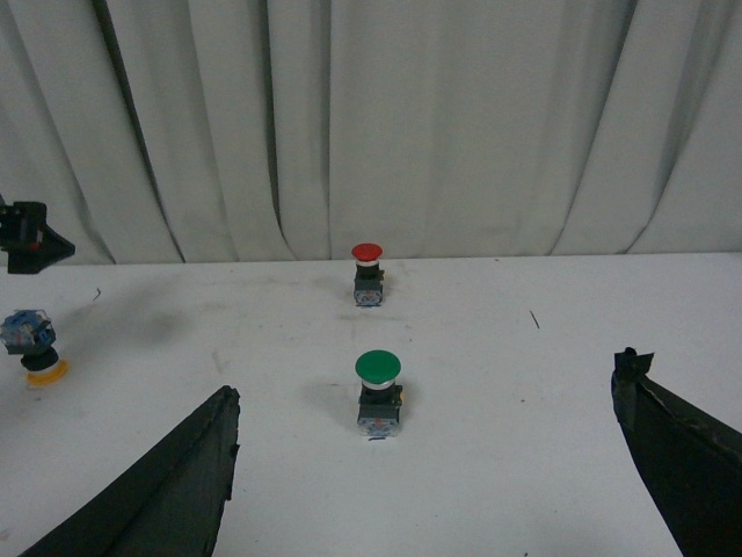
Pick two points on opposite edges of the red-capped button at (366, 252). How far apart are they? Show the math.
Actual size ~ 3.6 cm
Edge pixels: (353, 252), (382, 252)
Size in pixels = 382 - 353 = 29 px
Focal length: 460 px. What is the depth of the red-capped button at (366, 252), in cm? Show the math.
Distance = focal length * actual size / size in pixels = 460 * 3.6 / 29 = 57.1 cm
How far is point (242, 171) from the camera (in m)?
0.606
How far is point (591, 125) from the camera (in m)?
0.578
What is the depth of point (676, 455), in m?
0.083
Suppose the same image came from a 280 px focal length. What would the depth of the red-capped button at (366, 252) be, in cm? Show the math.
Distance = focal length * actual size / size in pixels = 280 * 3.6 / 29 = 34.8 cm
